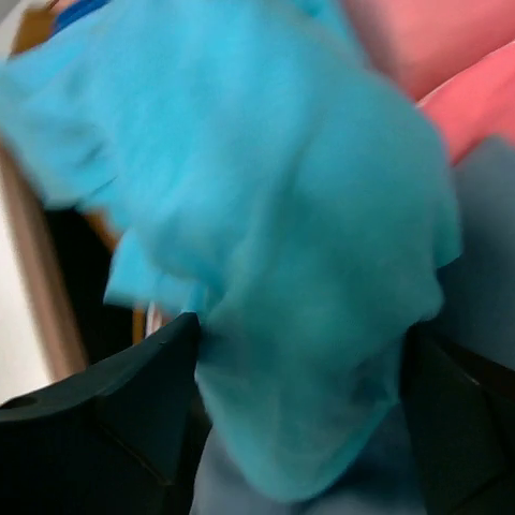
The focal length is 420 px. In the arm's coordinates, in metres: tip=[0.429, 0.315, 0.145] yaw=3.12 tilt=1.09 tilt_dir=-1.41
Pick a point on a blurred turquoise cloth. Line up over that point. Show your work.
Blurred turquoise cloth: at (275, 215)
Where the gripper would land: (294, 323)
Gap right in the image ≈ 0.007 m (measured in the arm's xy plane; from this camera angle, the point appears left of the landing spot)
Gap up in the image ≈ 0.028 m
Image right, in the arm's axes = (cos(yaw), sin(yaw)) = (cos(3.12), sin(3.12)) = (-1.000, 0.022)
Image up, in the arm's axes = (-sin(yaw), cos(yaw)) = (-0.022, -1.000)
Move = gap right × image right + gap up × image up = 0.007 × (-1.000, 0.022) + 0.028 × (-0.022, -1.000) = (-0.008, -0.028) m
New position = tip + move = (0.429, 0.315) + (-0.008, -0.028) = (0.421, 0.287) m
Distance to move = √((-0.008)² + (-0.028)²) = 0.029 m
Lined up already (within 0.02 m)? 0.029 ≥ 0.02, so no
